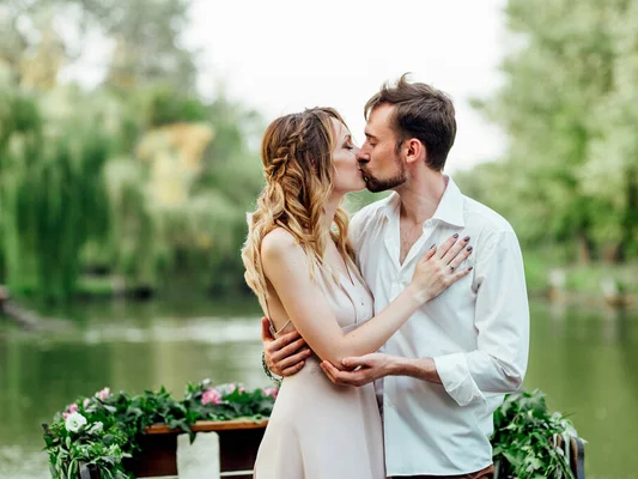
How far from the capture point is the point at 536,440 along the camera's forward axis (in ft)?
13.8

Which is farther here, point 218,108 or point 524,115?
point 218,108

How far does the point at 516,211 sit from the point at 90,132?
20.7 meters

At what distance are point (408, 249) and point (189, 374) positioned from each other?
11673 mm

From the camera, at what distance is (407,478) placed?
358cm

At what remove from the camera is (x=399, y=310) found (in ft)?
11.4

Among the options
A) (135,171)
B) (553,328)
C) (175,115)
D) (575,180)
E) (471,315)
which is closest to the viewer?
(471,315)

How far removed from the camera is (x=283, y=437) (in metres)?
3.50

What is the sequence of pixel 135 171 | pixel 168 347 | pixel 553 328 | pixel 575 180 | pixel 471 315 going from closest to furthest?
1. pixel 471 315
2. pixel 168 347
3. pixel 553 328
4. pixel 135 171
5. pixel 575 180

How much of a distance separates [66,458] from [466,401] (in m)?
1.60

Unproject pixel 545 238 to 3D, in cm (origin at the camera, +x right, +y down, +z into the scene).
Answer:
(1116, -3, 5124)

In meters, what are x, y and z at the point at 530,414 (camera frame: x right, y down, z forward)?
(0.89, 0.74, 4.36)

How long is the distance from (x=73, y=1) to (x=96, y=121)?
27568 mm

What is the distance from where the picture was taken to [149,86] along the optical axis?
4370 cm

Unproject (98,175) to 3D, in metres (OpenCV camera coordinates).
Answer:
(-5.38, -1.56, 25.43)

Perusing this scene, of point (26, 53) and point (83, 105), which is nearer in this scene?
point (83, 105)

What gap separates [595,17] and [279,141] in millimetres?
31058

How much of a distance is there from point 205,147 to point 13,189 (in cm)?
1786

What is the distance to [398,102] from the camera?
11.8 feet

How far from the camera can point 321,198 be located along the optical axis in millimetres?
3631

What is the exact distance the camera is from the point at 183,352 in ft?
60.4

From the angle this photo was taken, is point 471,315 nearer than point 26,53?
Yes

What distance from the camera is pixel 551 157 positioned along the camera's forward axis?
36418mm
